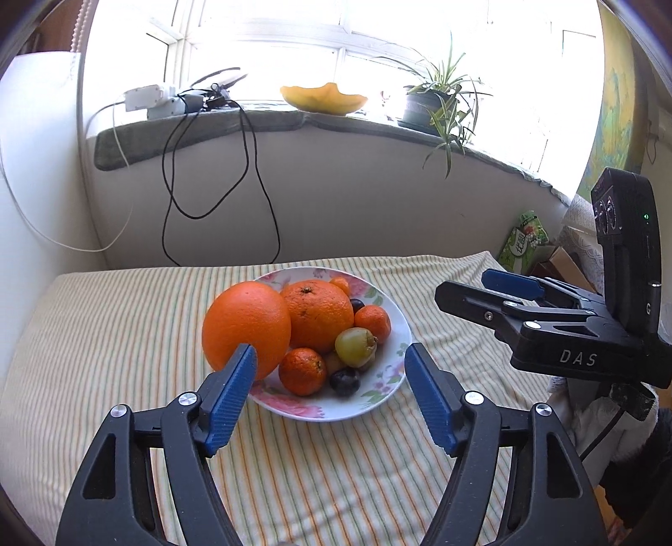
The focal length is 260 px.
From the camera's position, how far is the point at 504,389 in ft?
0.731

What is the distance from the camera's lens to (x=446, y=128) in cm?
38.6

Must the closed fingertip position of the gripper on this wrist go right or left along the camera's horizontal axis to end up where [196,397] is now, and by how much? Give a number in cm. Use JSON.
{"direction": "left", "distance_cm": 4.5}

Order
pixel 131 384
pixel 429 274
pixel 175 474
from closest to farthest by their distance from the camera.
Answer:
pixel 175 474 < pixel 131 384 < pixel 429 274

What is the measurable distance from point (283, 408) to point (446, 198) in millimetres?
601

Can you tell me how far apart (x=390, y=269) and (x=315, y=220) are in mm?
233

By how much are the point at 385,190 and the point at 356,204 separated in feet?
0.240

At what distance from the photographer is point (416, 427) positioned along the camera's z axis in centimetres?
19.2

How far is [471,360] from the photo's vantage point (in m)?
0.257

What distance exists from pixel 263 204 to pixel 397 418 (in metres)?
0.435

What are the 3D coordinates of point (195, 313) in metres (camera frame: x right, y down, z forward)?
(-0.151, 0.038, 0.259)

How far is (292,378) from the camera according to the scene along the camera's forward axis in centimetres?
18.3

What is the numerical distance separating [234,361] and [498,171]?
2.472 feet

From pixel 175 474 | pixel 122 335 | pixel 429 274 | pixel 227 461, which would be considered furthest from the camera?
pixel 429 274

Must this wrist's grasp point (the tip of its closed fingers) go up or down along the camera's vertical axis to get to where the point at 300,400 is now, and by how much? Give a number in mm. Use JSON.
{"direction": "down", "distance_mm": 60}

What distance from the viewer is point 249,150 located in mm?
399

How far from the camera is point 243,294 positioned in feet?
0.550

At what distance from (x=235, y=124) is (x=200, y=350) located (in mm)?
365

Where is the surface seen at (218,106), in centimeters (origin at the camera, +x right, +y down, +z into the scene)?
(-22.3, -34.2, 39.2)

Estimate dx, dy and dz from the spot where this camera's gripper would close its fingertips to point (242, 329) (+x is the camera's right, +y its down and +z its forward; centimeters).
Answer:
(-5.5, -0.3, 2.1)

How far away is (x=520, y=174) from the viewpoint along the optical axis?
0.572 m

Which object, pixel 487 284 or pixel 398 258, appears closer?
pixel 487 284

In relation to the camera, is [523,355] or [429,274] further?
[429,274]

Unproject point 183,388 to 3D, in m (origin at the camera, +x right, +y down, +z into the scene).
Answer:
(-0.134, 0.099, 0.191)

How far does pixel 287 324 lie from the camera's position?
179mm

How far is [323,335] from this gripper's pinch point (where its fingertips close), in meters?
0.078

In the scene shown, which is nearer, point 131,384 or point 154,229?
point 131,384
